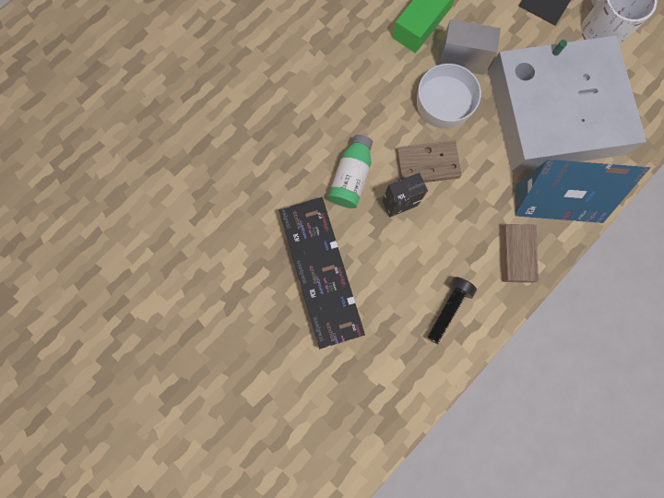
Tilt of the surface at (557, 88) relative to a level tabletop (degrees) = 0
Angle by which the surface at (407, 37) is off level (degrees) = 90
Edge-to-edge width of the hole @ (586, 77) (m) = 0.011
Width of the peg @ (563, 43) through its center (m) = 0.011
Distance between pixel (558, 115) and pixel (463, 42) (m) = 0.175
